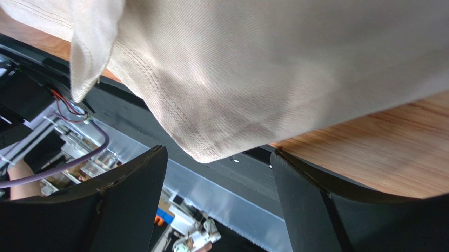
(1) Find the left/right offset of the beige cloth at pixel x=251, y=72 relative to the tips of the gripper.
Solution: right by 1.4 cm
